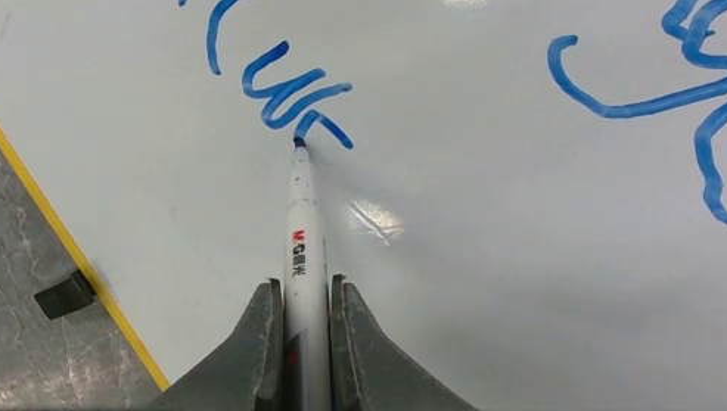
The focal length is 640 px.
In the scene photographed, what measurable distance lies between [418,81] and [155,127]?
92mm

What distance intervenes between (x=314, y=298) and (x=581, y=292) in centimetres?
7.5

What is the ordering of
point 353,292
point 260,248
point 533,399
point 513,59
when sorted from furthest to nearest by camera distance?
point 260,248 > point 533,399 > point 513,59 > point 353,292

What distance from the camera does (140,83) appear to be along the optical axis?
202 mm

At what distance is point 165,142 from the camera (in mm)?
207

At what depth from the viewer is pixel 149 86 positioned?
201 millimetres

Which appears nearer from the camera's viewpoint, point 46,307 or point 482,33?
point 482,33

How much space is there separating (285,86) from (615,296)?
10.5cm

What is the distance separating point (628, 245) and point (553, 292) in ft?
0.076

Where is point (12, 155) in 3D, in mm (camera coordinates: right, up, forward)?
(-139, 20, 243)

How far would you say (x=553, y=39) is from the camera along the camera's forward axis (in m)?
0.151

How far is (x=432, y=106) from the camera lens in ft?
0.551

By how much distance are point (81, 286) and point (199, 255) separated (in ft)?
0.198

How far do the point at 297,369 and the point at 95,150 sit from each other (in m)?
0.143

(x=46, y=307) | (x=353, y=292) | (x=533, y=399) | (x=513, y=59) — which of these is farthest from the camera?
(x=46, y=307)

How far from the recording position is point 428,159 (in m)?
0.174

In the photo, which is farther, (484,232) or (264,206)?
(264,206)

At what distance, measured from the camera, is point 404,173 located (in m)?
0.178

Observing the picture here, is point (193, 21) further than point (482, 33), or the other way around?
point (193, 21)

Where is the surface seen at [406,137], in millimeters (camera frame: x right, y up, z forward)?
(11, 18, 174)

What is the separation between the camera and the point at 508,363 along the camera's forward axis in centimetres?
18.6

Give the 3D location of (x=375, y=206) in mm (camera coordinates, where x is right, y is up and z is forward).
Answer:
(3, -1, 185)

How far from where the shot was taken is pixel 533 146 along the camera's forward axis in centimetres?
16.1
